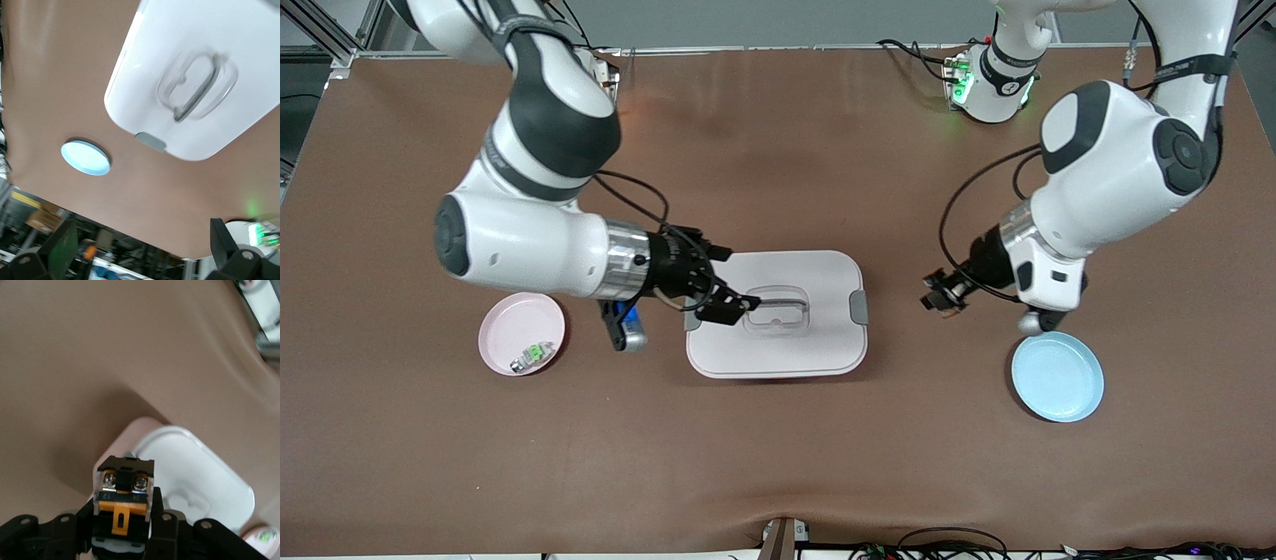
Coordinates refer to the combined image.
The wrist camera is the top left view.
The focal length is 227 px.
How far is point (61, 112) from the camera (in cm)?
69.2
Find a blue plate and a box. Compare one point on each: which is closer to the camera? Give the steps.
Blue plate: at (86, 157), depth ≈ 83.4 cm
Box: at (245, 76), depth ≈ 31.2 cm
Compare the depths: 31.2 < 83.4
Closer to the camera: box
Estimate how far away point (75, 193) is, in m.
1.102
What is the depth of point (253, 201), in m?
0.803
